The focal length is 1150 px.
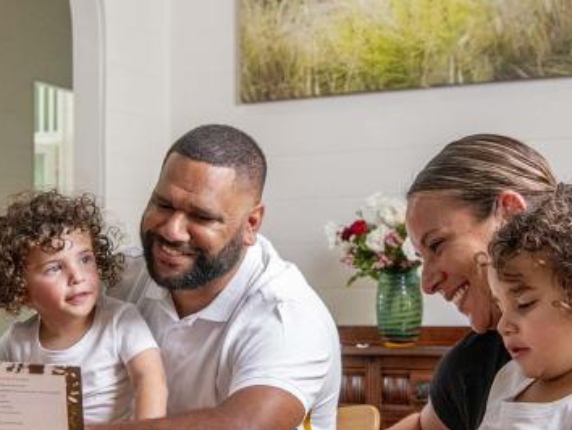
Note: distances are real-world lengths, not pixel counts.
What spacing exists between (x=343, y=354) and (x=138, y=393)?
2.01m

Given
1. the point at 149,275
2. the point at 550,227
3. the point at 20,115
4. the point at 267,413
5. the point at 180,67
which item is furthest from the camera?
the point at 20,115

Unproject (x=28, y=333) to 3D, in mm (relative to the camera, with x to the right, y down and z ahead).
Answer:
(-586, 269, 2583)

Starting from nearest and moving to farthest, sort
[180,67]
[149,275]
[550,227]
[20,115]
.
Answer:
[550,227]
[149,275]
[180,67]
[20,115]

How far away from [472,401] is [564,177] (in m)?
2.75

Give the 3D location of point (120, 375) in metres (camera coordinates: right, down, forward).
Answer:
(-0.36, 0.35, 2.47)

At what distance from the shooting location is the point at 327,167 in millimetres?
4925

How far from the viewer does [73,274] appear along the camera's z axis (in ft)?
8.02

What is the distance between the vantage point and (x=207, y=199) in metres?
2.54

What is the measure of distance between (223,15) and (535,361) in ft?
12.3

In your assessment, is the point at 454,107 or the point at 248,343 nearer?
the point at 248,343

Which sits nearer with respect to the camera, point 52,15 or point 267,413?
point 267,413

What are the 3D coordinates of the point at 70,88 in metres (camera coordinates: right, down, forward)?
(-1.33, -0.78, 7.12)

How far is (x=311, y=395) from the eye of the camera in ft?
7.79

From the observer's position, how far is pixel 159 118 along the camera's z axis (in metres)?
5.16

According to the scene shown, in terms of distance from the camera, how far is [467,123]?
187 inches

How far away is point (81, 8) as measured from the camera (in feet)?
15.8

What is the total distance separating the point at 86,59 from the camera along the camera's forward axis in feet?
15.8

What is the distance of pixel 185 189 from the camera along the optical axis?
2557 mm

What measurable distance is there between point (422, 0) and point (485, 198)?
2994 millimetres

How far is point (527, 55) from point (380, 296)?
1.12 metres

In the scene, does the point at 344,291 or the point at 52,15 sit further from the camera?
the point at 52,15

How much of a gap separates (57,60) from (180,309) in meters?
4.56
